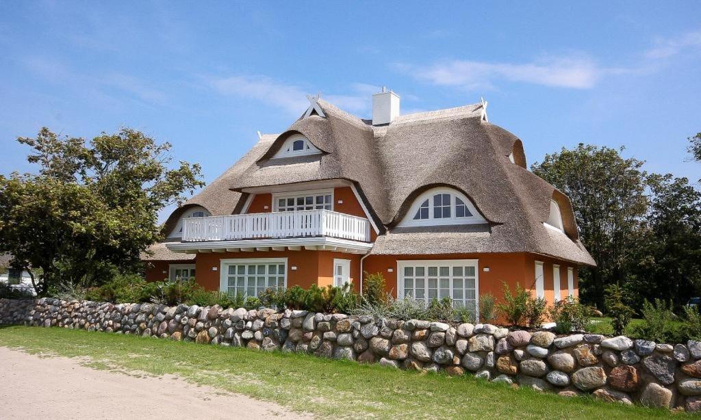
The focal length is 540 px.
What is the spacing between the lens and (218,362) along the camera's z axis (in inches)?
431

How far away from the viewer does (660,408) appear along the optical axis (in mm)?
7648

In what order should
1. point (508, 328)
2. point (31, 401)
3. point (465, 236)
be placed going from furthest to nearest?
point (465, 236), point (508, 328), point (31, 401)

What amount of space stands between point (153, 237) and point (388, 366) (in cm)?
1347

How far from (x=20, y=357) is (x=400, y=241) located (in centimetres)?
1022

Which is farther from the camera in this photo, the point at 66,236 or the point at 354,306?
the point at 66,236

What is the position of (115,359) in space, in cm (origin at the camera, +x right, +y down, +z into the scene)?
(-488, 311, 1130)

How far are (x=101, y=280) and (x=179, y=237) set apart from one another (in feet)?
11.0

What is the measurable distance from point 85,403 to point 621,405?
7.65m

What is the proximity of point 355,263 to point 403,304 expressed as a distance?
668 centimetres

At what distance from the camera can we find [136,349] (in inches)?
490

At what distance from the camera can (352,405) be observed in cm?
779

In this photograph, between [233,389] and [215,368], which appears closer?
[233,389]

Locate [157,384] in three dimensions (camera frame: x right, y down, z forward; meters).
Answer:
(-3.20, 2.89, 9.04)

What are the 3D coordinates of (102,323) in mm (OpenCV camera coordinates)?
(-7319, 3341, 16047)

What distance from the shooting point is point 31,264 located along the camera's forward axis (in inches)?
820

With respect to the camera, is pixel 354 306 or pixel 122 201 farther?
pixel 122 201

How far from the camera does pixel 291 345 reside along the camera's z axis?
1206 centimetres

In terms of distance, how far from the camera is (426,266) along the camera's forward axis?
1689cm

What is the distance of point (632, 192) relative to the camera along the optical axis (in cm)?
2961

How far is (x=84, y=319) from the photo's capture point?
54.6 feet

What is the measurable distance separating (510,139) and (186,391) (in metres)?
14.9

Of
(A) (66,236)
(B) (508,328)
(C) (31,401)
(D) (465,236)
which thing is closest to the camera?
(C) (31,401)
